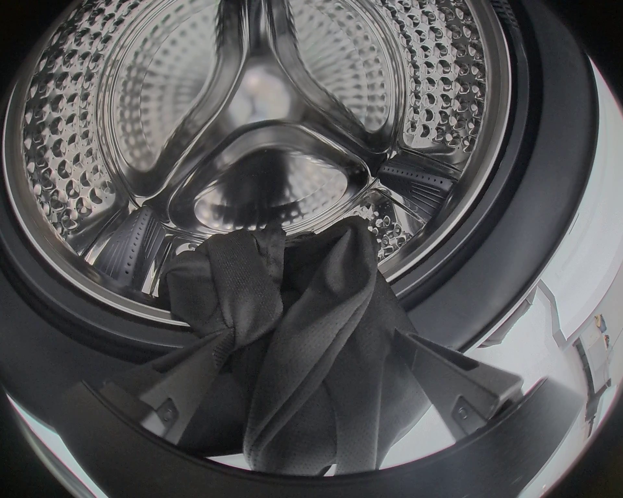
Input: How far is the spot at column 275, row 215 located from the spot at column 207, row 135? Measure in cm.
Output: roughly 17.7 cm
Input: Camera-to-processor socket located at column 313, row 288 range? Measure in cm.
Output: can't see any processor socket
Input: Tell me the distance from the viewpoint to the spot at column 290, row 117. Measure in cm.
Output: roughly 19.9 cm
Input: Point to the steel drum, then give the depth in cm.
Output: column 259, row 129, 19.8 cm
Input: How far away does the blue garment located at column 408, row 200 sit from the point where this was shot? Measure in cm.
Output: not visible
